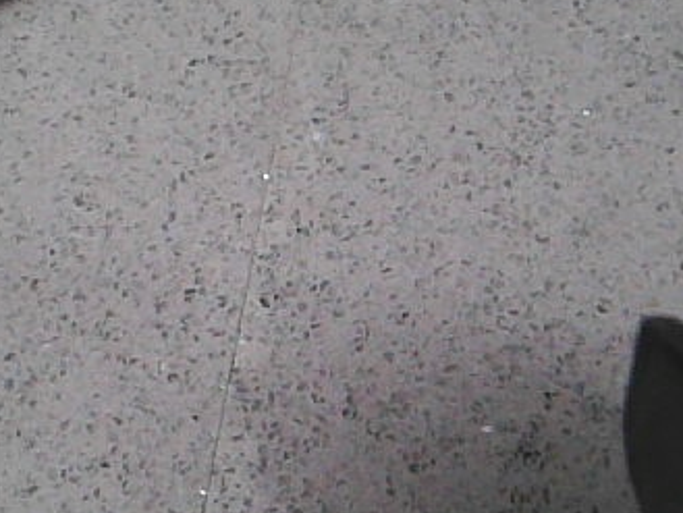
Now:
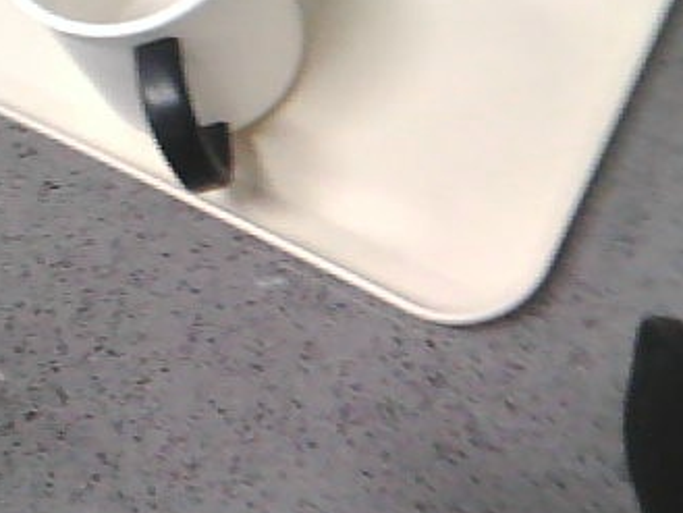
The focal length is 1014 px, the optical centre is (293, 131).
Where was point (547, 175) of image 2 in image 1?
out of view
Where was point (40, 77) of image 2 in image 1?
out of view
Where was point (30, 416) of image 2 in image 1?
out of view
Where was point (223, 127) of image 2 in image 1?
out of view
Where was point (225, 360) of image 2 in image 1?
out of view
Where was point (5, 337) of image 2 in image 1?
out of view
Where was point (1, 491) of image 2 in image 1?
out of view
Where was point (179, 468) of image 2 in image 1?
out of view
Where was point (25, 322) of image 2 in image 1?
out of view
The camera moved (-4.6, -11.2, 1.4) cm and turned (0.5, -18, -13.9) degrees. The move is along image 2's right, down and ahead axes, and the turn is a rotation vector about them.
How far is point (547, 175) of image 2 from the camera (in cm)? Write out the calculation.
Same point in image 1: out of view, so can't triangulate
Estimated depth ≈ 36.2 cm
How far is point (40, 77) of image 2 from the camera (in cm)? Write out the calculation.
Same point in image 1: out of view, so can't triangulate
Estimated depth ≈ 44.5 cm
